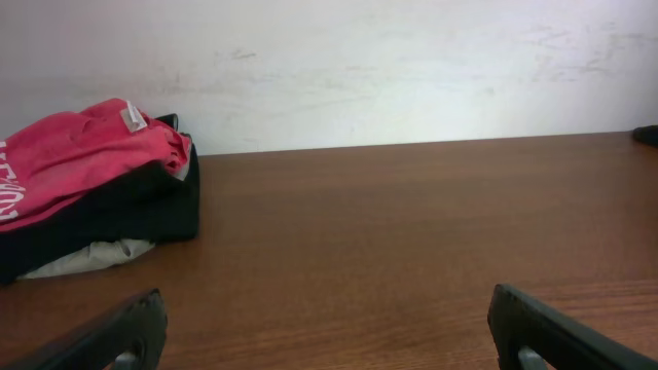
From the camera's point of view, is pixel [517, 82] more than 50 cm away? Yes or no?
Yes
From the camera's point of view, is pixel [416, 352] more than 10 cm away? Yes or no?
Yes
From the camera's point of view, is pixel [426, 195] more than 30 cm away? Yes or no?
Yes
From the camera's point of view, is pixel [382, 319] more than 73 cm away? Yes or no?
No
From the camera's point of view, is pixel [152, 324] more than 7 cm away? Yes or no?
Yes
